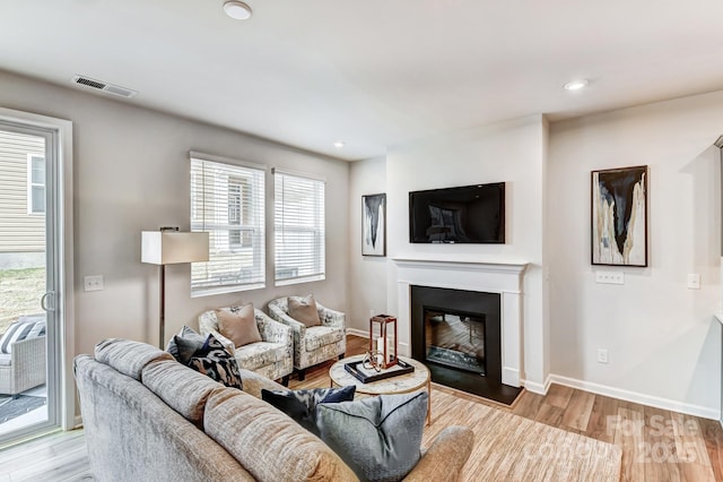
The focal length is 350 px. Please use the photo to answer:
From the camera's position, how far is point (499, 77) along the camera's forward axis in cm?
251

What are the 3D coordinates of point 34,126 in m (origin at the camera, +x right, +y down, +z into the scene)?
(-2.33, -0.82, 2.50)

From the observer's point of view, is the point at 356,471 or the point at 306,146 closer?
the point at 356,471

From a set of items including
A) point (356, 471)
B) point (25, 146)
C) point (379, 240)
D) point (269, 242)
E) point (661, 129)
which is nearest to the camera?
point (356, 471)

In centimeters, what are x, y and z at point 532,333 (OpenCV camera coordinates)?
(159, 86, 328)

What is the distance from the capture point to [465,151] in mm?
3689

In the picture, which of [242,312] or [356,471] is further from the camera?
[242,312]

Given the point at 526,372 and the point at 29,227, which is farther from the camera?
the point at 526,372

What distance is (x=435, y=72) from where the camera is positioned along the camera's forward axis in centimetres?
246

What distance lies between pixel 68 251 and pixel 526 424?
3.70 metres

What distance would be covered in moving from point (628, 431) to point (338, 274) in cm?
352

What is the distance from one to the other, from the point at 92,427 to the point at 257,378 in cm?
85

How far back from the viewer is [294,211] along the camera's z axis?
4.47 meters

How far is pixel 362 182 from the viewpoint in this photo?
5121 mm

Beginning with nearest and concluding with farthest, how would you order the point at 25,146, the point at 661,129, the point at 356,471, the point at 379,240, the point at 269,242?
the point at 356,471, the point at 25,146, the point at 661,129, the point at 269,242, the point at 379,240

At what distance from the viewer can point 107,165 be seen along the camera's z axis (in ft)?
9.30

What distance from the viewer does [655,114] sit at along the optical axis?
2.99 metres

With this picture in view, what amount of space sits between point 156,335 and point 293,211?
2.04 meters

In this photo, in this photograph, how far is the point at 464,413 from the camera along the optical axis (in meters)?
2.89

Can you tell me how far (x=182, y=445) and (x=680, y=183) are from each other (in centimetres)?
382

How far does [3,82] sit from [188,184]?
1354mm

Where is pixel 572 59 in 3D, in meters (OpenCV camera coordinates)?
(1.36, -1.17, 2.26)

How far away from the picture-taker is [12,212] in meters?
2.46
